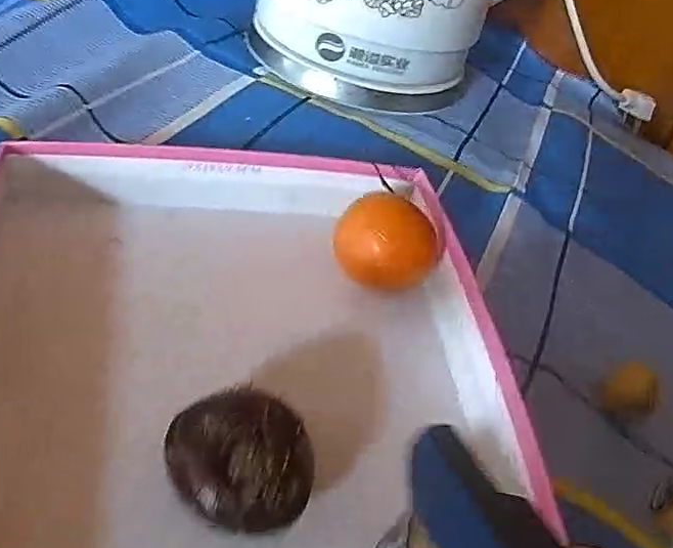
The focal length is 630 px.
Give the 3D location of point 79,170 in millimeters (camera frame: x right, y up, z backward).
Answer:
(-107, 44, -245)

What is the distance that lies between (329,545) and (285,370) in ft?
0.221

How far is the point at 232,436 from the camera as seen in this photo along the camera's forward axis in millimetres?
174

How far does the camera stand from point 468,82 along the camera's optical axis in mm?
444

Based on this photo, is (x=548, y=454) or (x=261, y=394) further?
(x=548, y=454)

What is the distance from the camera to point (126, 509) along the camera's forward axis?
0.173 m

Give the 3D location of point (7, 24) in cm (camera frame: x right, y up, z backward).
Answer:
(-19.5, 15.5, -32.5)

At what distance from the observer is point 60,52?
1.077 feet

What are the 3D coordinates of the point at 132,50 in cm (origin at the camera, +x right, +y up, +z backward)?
(-11.8, 13.4, -34.5)

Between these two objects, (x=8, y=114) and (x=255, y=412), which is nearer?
(x=255, y=412)

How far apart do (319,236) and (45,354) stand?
12.9cm

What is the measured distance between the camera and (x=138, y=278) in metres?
0.236

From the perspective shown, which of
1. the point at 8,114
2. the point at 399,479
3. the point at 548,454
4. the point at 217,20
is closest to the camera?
the point at 399,479

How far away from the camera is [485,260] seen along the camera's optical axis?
0.301m

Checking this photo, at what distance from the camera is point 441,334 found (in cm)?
25.5

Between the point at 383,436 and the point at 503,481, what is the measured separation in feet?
0.151

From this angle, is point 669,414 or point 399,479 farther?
point 669,414

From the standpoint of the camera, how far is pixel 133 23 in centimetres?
37.2

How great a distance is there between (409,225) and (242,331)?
7.4cm

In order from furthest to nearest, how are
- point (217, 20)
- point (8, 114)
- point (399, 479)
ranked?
point (217, 20) → point (8, 114) → point (399, 479)

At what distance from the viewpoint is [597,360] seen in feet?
0.913

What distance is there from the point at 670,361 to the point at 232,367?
0.229m

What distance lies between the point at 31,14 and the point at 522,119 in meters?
0.339
